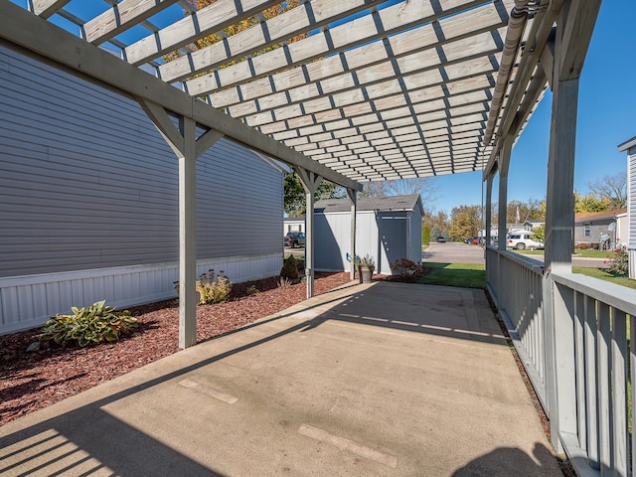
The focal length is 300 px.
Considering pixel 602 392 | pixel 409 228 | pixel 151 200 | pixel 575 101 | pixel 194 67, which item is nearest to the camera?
pixel 602 392

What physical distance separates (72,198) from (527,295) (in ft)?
21.8

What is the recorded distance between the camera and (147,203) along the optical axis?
612 cm

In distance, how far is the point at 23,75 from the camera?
4379 millimetres

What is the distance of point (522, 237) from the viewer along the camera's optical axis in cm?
2827

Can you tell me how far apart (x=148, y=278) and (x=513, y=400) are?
20.5 feet

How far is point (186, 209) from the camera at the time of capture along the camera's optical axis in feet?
11.8

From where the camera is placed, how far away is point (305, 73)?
3410 mm

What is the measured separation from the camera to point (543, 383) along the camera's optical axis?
103 inches

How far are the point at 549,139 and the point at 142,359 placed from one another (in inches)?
170

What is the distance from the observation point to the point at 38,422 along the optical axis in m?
2.23

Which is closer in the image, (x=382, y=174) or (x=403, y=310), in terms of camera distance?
(x=403, y=310)

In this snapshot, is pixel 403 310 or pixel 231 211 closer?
pixel 403 310

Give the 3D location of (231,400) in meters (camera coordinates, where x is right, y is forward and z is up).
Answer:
(-0.74, 2.53, -1.38)

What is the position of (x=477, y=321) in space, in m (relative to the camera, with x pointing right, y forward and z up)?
(2.55, 4.79, -1.33)

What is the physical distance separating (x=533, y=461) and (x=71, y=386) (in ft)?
12.3

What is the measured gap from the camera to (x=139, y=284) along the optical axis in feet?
19.5

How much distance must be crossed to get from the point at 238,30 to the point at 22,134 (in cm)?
761

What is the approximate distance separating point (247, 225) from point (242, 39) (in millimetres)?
6423

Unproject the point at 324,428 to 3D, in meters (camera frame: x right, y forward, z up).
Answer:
(0.05, 2.19, -1.39)

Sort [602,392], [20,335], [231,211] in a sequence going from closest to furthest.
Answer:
[602,392]
[20,335]
[231,211]

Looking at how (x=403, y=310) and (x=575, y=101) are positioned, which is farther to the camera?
(x=403, y=310)

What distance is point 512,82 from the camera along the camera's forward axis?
3330mm
